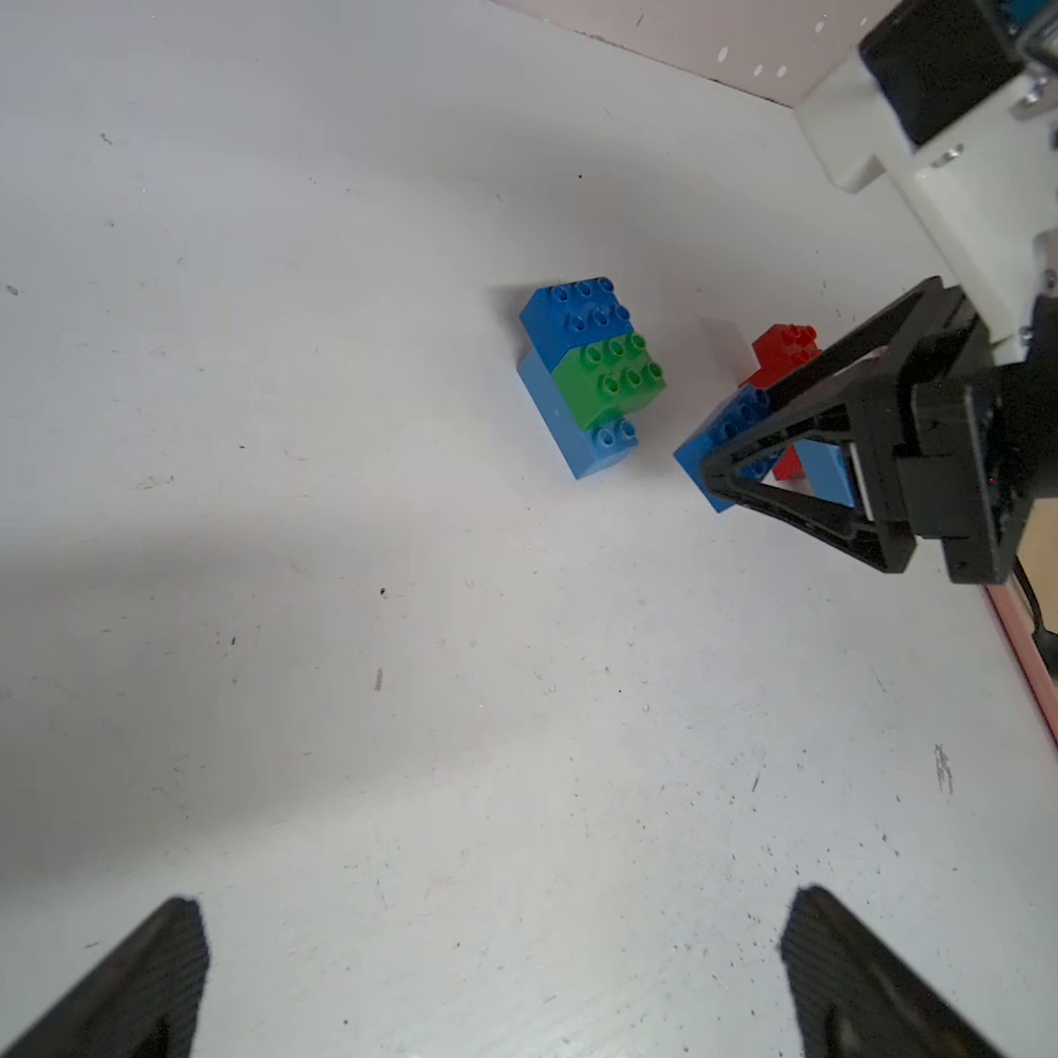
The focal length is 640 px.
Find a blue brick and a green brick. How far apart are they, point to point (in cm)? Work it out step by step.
Blue brick: pixel (571, 314), depth: about 30.6 cm
Green brick: pixel (609, 377), depth: about 29.7 cm
Gap across the image: about 3.5 cm
Depth gap = 30.6 - 29.7 = 0.9 cm
Total distance = sqrt(gap across the image^2 + depth gap^2) = sqrt(3.5^2 + 0.9^2) = 3.6 cm
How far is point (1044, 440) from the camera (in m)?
0.185
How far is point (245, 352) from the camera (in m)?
0.268
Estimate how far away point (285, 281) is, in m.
0.289
